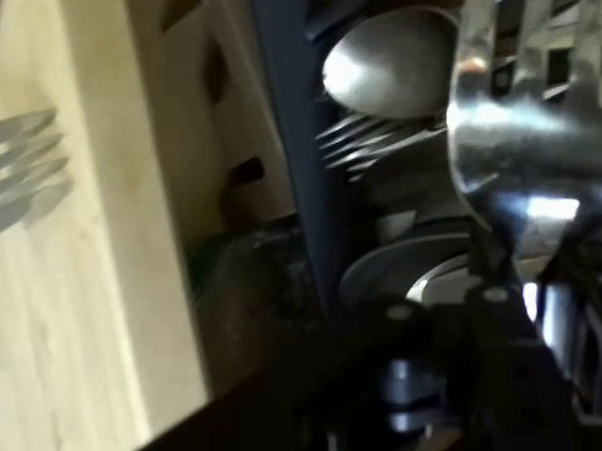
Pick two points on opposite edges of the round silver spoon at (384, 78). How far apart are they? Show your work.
Real span ~ 5.2 cm
Edge pixels: (378, 117), (397, 9)
Span in the image = sqrt((397 - 378)**2 + (117 - 9)**2) = 110 px
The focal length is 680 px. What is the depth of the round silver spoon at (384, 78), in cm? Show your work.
Depth = focal length * real span / span in the image = 680 * 5.2 / 110 = 32.1 cm
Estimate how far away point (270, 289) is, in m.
0.436
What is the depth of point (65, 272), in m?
0.264
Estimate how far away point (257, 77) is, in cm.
39.6
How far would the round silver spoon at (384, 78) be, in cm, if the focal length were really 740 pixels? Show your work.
Depth = focal length * real span / span in the image = 740 * 5.2 / 110 = 35.0 cm
